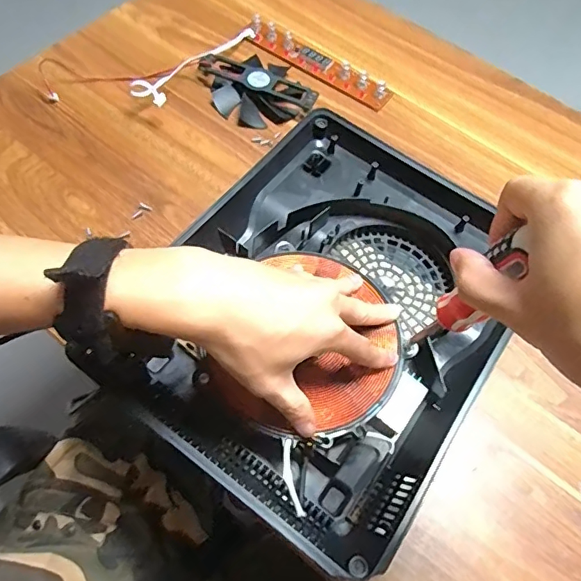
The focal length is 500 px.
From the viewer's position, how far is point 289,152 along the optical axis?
49.1 cm

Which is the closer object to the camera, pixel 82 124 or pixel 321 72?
pixel 82 124

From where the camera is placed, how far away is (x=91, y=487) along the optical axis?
522mm

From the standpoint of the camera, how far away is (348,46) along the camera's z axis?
0.64m

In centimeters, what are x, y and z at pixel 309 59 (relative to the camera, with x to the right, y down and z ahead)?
(2.3, -27.9, 60.9)

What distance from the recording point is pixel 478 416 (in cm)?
42.6

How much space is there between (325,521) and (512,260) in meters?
0.24

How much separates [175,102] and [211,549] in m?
0.49

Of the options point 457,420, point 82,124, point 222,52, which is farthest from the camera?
point 222,52

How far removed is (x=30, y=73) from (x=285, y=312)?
0.47m

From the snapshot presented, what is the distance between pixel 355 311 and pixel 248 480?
150mm

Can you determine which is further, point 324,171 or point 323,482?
point 324,171

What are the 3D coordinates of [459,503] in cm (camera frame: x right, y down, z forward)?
(13.4, 16.8, 39.9)

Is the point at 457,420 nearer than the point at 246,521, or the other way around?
the point at 457,420

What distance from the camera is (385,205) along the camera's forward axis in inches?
18.78

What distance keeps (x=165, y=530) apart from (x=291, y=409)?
28.9 cm

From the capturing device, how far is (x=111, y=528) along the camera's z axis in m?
0.51

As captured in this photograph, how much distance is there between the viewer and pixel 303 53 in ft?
2.00

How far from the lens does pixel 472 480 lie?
406mm

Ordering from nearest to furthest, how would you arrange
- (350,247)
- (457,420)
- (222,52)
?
1. (457,420)
2. (350,247)
3. (222,52)

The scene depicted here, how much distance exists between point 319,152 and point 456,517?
35.2cm

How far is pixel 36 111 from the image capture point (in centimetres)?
54.6

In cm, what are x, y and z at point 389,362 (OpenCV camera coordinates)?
(7.6, 5.5, 38.4)
